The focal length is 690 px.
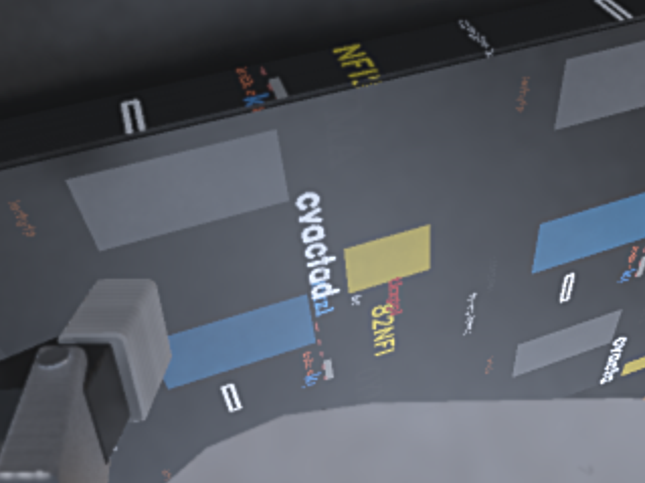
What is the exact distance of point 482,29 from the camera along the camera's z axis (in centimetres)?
15.4

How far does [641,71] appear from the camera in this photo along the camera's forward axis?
0.535 ft

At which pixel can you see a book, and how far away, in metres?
(421,197), 0.170 metres

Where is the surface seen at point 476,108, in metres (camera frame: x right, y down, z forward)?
(0.035, -0.031, 0.156)

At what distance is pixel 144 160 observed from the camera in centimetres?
14.1

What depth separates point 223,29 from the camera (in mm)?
144

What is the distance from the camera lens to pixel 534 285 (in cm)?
21.1

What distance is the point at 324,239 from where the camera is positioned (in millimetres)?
170

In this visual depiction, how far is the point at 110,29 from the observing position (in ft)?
0.45

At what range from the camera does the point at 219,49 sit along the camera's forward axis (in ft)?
0.48

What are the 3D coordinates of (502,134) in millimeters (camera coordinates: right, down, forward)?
(43, -26, 164)
